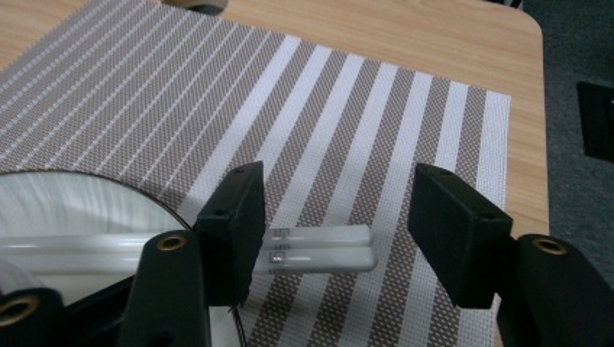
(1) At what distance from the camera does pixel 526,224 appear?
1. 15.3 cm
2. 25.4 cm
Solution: 1. 15.3 cm
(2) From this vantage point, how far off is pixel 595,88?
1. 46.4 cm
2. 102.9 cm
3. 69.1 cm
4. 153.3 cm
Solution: 2. 102.9 cm
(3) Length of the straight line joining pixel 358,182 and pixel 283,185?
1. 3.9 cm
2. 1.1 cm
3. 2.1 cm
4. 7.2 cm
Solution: 1. 3.9 cm
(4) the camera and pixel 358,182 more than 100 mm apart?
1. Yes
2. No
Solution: 1. Yes
